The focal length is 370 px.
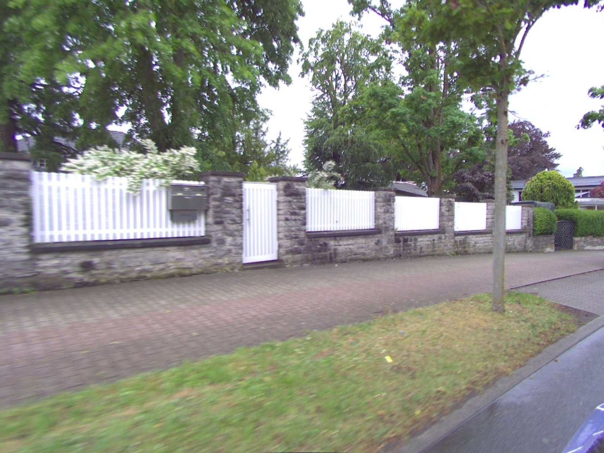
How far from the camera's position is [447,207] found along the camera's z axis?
13.0 meters

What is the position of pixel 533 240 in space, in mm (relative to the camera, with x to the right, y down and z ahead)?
(10847, 615, 17411)

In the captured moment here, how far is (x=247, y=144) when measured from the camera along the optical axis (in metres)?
23.3

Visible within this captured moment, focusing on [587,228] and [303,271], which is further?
[587,228]

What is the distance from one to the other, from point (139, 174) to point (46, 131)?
16599 millimetres

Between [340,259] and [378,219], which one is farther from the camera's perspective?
[378,219]

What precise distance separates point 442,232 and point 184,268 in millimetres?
9086

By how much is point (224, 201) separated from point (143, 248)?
5.88ft

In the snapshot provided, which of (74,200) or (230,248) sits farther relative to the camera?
(230,248)

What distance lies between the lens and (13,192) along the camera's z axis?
5415mm

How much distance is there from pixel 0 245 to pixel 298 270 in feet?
16.8

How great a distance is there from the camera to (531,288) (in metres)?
8.22

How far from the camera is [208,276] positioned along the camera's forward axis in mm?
7152

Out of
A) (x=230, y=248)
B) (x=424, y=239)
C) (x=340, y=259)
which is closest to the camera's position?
(x=230, y=248)

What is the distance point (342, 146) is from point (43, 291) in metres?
27.2

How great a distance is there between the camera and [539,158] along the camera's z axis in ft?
191

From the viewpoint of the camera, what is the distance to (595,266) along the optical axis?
12555 millimetres

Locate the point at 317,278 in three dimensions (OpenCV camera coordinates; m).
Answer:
(0.31, 1.00, 7.50)

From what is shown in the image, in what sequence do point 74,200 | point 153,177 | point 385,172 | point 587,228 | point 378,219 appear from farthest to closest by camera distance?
point 385,172
point 587,228
point 378,219
point 153,177
point 74,200

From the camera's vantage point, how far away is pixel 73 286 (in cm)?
593

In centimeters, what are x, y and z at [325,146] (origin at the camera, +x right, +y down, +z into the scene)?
(219, -695, 3386)

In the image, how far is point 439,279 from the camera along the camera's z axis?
8.37 metres

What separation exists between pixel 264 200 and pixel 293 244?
1.20 metres
